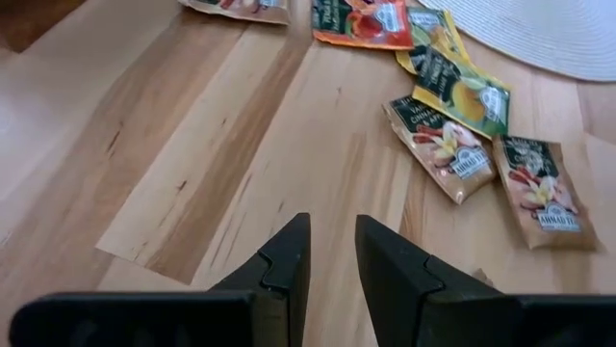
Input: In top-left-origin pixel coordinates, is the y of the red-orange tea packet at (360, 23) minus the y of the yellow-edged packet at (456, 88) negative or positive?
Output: Negative
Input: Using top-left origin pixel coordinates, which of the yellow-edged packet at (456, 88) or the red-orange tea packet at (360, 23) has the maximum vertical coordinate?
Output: The yellow-edged packet
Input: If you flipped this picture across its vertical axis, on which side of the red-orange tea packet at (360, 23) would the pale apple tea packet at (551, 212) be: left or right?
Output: Left
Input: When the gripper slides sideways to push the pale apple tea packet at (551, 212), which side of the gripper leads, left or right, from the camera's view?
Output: Right
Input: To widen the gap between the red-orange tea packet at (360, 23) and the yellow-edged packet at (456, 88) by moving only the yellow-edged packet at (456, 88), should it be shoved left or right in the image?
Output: Right
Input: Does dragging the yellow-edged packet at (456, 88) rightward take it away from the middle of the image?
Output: Yes
